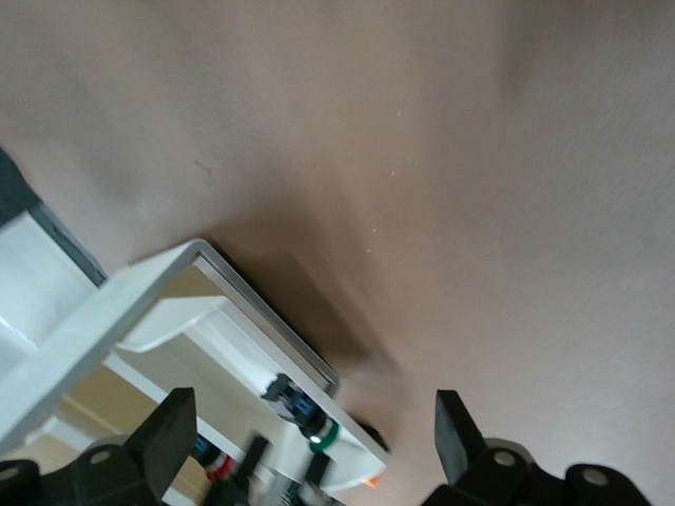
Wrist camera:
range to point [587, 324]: 268 mm
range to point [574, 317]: 271 mm
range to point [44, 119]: 484 mm
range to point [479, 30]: 181 mm
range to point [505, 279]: 279 mm
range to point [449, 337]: 363 mm
